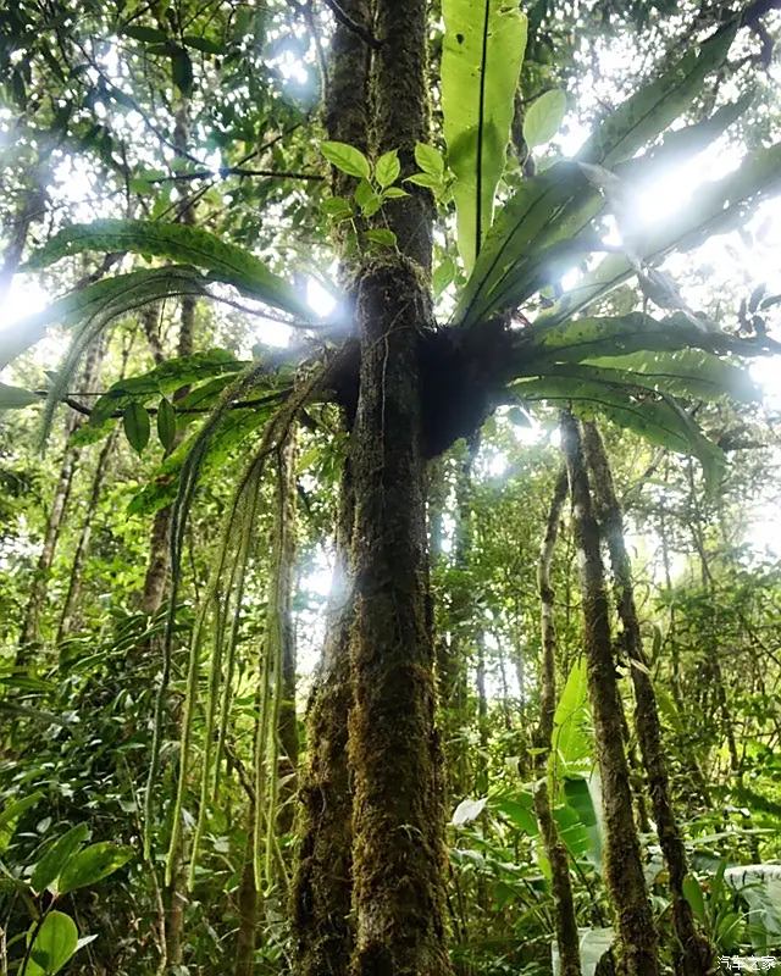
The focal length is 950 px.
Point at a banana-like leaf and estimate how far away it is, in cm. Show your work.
Location: (579, 201)
Opposite edges: (454, 316), (732, 35)
Size in the image = sqrt((732 - 454)^2 + (316 - 35)^2) = 395 px
True size ≈ 72.0 cm
Distance from the camera = focal length * true size / size in the image = 950 * 72.0 / 395 = 173.2 cm
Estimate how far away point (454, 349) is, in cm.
174.1
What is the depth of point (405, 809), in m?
1.271
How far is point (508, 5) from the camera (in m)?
1.715
